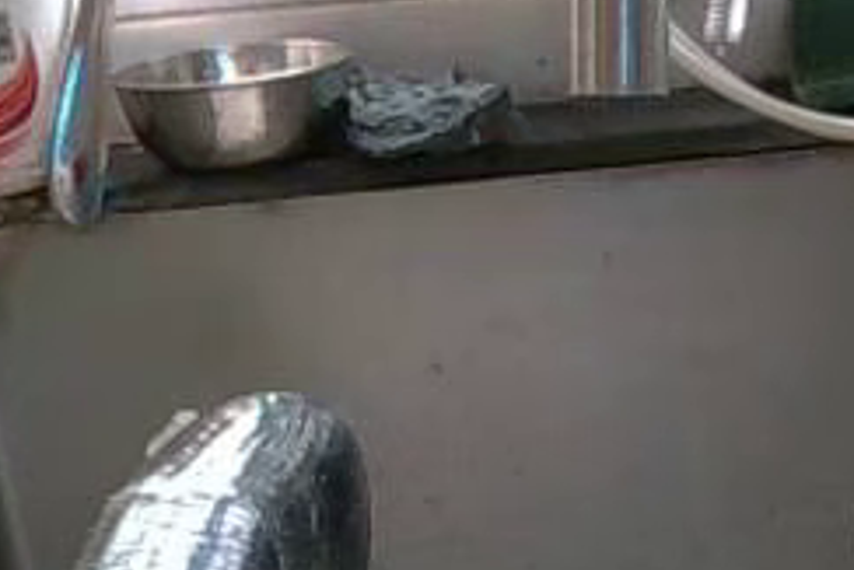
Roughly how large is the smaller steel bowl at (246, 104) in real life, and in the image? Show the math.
Real size ≈ 6.8 cm
Endpoints: (127, 117), (325, 97)
Apparent size = sqrt((325 - 127)^2 + (117 - 97)^2) = 199 px
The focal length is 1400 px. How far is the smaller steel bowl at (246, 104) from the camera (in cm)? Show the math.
Distance from the camera = focal length * real size / apparent size = 1400 * 6.8 / 199 = 47.8 cm
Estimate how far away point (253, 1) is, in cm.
50.9
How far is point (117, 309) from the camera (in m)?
0.50
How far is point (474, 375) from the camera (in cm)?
52.1
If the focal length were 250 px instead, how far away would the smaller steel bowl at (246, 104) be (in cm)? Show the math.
Distance from the camera = focal length * real size / apparent size = 250 * 6.8 / 199 = 8.5 cm
